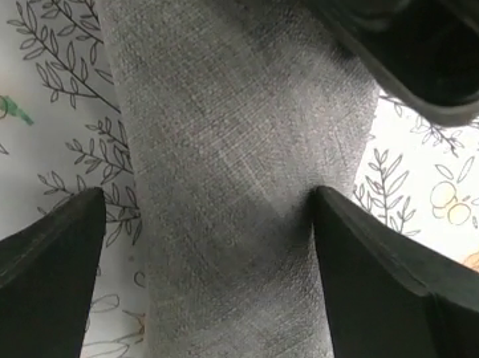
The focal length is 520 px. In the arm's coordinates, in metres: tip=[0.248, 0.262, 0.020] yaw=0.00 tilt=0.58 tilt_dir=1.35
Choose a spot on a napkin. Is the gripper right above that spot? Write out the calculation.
Napkin: pixel (226, 141)
Going straight down, the gripper lands at: (208, 200)
Offset right in the image ≈ 0.002 m
Offset up in the image ≈ 0.025 m
Image right, in the arm's axes = (cos(yaw), sin(yaw)) = (cos(0.00), sin(0.00)) = (1.000, 0.000)
Image up, in the arm's axes = (-sin(yaw), cos(yaw)) = (0.000, 1.000)
Move = offset right × image right + offset up × image up = 0.002 × (1.000, 0.000) + 0.025 × (0.000, 1.000) = (0.002, 0.025) m
Goal = tip + move = (0.248, 0.262) + (0.002, 0.025) = (0.250, 0.287) m
Distance to move = √(0.002² + 0.025²) = 0.025 m
Lined up (within 0.02 m)? 0.025 ≥ 0.02, so no
